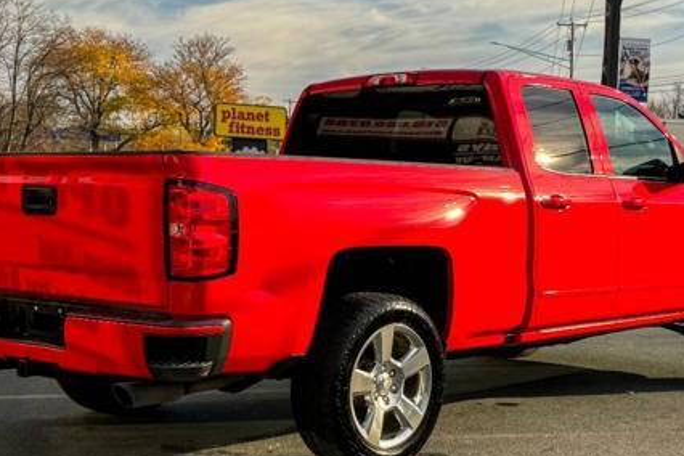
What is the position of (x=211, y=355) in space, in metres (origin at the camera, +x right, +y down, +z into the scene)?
(-0.53, 0.51, 3.94)

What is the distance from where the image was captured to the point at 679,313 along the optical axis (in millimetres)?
6432

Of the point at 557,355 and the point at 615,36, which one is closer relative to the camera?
the point at 557,355

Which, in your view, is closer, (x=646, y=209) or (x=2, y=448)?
(x=2, y=448)

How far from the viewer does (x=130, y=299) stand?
4.05 meters

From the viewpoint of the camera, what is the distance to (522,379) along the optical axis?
7.11 m

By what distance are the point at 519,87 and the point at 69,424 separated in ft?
10.5

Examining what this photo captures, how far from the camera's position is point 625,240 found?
5.88m

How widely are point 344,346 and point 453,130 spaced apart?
1.96 meters

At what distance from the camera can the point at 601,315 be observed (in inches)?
229

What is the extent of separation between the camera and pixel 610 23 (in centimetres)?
1871

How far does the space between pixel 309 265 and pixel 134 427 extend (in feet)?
6.14

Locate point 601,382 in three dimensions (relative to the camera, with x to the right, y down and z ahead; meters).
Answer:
(1.86, 1.11, 6.99)

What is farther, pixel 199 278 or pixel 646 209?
pixel 646 209

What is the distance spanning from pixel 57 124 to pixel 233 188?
5158 centimetres

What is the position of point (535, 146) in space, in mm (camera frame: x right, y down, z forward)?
(1087, -455, 5495)

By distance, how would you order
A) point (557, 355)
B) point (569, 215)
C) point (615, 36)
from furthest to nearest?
point (615, 36) → point (557, 355) → point (569, 215)

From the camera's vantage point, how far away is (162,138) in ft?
233

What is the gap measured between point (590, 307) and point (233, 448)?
7.27 feet

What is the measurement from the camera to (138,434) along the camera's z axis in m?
5.39

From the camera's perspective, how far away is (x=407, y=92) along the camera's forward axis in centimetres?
602

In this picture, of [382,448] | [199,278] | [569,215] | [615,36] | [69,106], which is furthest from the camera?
[69,106]

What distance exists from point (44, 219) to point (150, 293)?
2.31 feet
